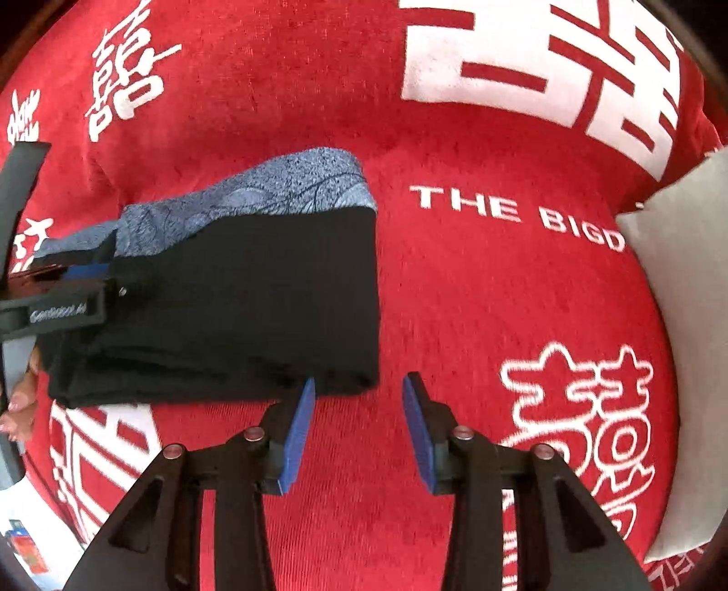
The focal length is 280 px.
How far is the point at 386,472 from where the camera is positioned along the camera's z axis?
0.128m

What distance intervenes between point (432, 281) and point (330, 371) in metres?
0.087

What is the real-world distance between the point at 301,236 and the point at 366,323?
0.063 meters

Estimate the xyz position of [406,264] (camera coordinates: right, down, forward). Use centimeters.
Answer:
(3.2, -2.9, 18.0)

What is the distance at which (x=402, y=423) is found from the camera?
13.8 cm

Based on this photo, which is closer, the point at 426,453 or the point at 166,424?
the point at 426,453

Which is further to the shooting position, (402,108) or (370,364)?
(402,108)

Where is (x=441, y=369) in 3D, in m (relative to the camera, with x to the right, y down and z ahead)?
(0.046, 0.033, 0.149)

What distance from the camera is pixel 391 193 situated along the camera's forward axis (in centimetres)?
20.8

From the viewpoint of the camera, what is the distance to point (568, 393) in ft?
0.439

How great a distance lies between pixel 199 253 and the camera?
15.6 cm

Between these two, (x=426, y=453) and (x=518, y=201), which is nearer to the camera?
(x=426, y=453)

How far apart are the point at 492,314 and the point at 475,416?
0.064 m

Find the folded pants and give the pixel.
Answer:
[250,295]

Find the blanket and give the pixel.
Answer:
(455, 295)

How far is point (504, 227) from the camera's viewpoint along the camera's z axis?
0.624 feet

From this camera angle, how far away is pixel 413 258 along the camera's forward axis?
0.182m

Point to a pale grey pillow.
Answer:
[683, 318]

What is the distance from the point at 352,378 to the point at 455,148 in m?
0.209

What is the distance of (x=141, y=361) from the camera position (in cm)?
13.8
